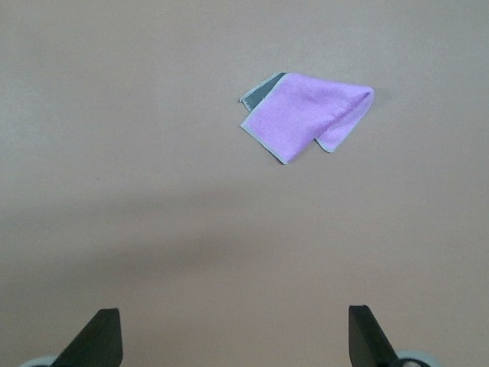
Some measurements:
Find the distance between the spot at x=462, y=81 and the towel at x=304, y=116.
Approximately 27.1 centimetres.
What depth does the camera see the spot at x=167, y=68 at?
Approximately 61.8 centimetres.
the depth at the towel at x=304, y=116?
Approximately 62.3 centimetres.
Judging from the image, how far is the spot at x=69, y=69 from the spot at x=167, y=68?
Approximately 15.5 centimetres.
